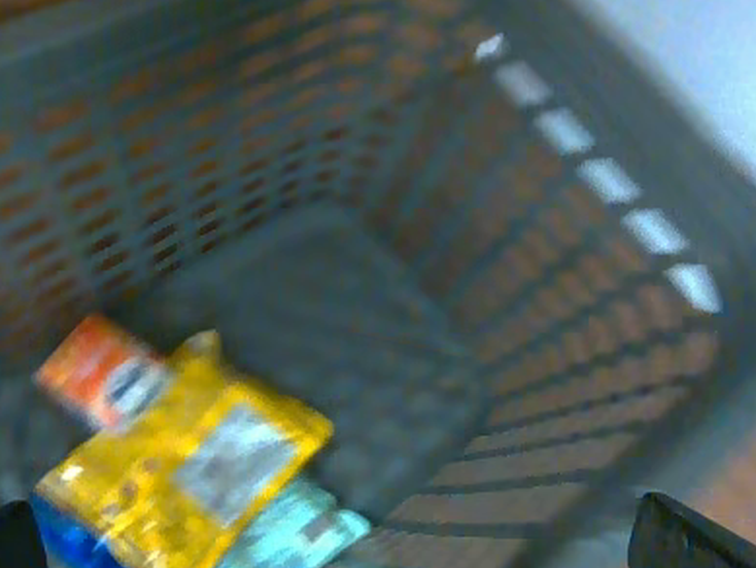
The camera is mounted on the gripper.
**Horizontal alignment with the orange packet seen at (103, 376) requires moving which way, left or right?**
Left

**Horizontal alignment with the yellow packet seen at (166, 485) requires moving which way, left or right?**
Left

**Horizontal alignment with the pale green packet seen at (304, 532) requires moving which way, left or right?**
Left

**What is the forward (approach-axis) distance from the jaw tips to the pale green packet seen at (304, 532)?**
23 centimeters

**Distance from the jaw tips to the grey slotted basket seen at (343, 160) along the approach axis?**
41 centimeters

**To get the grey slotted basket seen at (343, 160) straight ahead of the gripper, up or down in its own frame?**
Down

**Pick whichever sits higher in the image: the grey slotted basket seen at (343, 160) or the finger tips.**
The grey slotted basket seen at (343, 160)

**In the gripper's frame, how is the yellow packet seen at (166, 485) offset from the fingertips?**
Left by 11 centimeters; down by 21 centimeters; forward by 25 centimeters

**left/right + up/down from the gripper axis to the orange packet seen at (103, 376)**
Left by 15 centimeters; down by 15 centimeters

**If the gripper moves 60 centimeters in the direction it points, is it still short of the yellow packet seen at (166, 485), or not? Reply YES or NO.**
NO

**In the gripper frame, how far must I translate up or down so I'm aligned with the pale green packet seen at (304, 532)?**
Down by 23 centimeters

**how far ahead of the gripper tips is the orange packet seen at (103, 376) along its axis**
28 centimeters

